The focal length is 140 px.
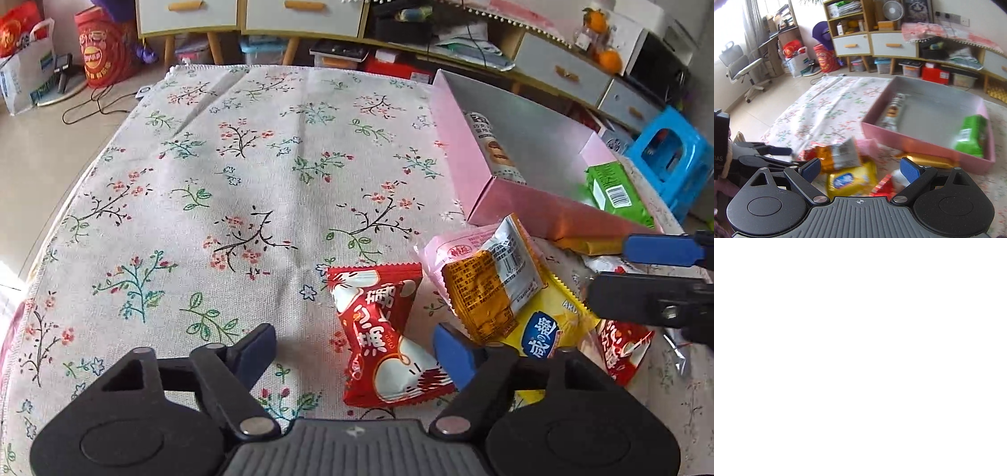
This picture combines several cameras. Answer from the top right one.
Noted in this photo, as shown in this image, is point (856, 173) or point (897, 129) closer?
point (856, 173)

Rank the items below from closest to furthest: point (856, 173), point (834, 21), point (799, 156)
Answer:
point (856, 173) < point (799, 156) < point (834, 21)

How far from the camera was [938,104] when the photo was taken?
30.8cm

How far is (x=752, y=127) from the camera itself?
102.8 cm

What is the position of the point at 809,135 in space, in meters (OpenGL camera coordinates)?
(-0.121, -0.022, -0.309)

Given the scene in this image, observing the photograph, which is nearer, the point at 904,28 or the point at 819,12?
the point at 904,28

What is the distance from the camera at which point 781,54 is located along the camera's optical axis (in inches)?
58.64

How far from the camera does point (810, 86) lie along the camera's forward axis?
4.294ft

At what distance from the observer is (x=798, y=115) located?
0.37 metres

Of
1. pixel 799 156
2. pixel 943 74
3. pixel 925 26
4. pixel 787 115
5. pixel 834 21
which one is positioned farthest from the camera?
pixel 834 21

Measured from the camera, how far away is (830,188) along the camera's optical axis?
0.628 ft

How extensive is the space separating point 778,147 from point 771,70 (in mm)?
2468

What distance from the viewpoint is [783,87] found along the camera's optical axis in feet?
4.99

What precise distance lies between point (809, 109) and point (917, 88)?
310 mm

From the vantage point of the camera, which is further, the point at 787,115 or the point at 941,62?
the point at 941,62

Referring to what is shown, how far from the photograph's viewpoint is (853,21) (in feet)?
3.33

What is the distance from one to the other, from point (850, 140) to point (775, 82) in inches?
86.82

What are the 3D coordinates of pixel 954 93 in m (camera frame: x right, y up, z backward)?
(0.242, 0.086, -0.285)

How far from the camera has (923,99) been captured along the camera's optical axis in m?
0.33

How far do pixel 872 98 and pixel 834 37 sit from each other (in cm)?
106.6

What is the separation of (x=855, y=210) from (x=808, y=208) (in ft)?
0.07

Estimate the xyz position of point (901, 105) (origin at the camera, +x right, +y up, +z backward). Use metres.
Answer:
(0.089, 0.046, -0.286)

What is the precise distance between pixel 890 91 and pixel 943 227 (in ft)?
1.04
